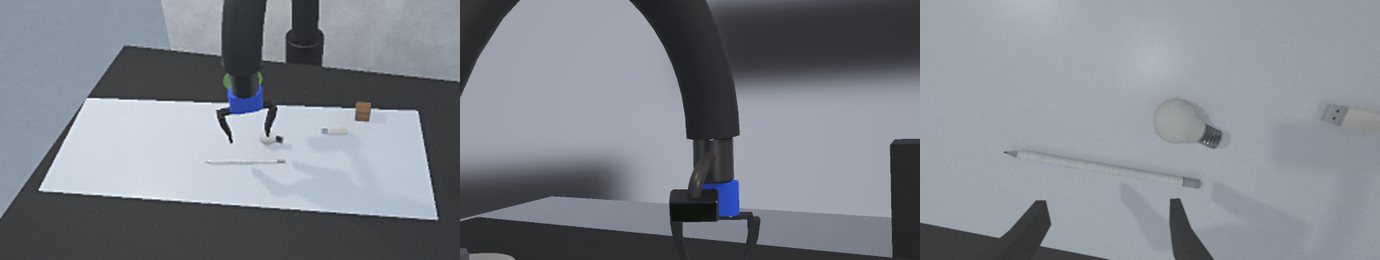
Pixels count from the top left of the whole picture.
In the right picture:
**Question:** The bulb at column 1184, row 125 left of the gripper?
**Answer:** no

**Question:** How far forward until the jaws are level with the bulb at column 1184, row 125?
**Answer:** 0.031 m

